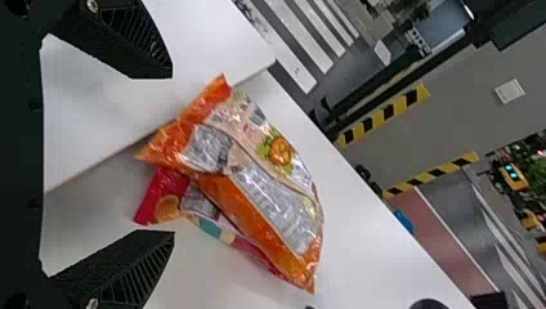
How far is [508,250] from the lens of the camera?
529.5cm

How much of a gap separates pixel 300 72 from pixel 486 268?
11.734ft

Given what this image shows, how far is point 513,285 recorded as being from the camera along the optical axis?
4278 mm

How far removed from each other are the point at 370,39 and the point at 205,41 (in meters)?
6.380

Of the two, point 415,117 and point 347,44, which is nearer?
point 415,117

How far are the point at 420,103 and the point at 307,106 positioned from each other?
87.9cm

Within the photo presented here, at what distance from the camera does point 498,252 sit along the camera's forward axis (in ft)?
15.201

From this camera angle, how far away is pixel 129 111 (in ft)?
0.975

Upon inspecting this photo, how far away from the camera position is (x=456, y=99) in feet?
6.524

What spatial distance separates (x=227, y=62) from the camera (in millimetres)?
472

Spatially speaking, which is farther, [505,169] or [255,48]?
[505,169]

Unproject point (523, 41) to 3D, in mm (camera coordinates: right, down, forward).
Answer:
(1512, -686, 1708)

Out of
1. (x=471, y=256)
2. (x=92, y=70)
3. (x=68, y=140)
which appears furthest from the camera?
(x=471, y=256)

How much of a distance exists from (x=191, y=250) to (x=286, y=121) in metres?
0.355

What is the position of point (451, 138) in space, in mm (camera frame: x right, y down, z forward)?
(1305, -112, 2086)

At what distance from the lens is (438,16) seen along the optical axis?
493.46 inches

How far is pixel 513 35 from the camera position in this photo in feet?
3.876

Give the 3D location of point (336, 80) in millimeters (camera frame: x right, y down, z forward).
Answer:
(696, -856, 3280)

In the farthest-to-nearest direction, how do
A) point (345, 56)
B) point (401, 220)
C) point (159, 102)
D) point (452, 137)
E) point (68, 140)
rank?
point (345, 56) → point (401, 220) → point (452, 137) → point (159, 102) → point (68, 140)

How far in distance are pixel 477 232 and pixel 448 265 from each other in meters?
2.056

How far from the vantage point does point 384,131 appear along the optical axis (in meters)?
2.303

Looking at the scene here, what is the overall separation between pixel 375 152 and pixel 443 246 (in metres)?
1.491

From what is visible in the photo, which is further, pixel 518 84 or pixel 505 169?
pixel 505 169
